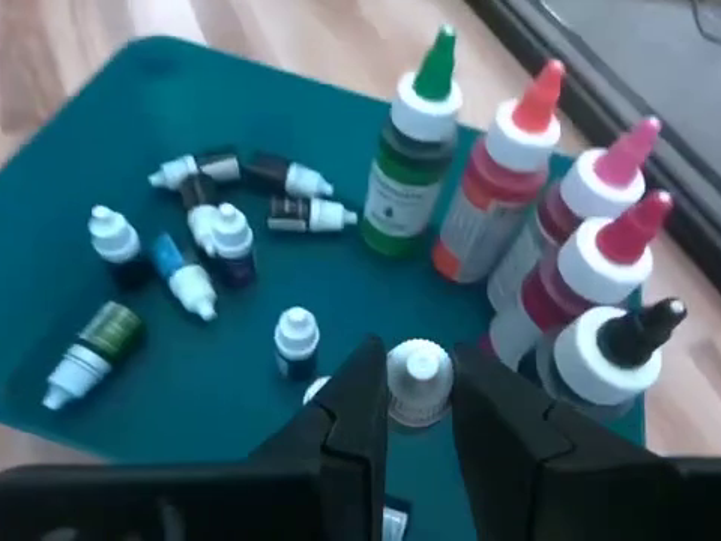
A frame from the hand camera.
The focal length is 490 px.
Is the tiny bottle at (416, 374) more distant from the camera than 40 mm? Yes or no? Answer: yes
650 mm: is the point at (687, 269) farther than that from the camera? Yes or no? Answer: no
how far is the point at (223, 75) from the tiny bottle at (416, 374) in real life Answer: 214 mm
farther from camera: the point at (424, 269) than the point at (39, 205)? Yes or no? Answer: yes
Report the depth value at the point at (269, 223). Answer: 253 mm
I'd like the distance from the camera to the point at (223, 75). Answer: 253 mm
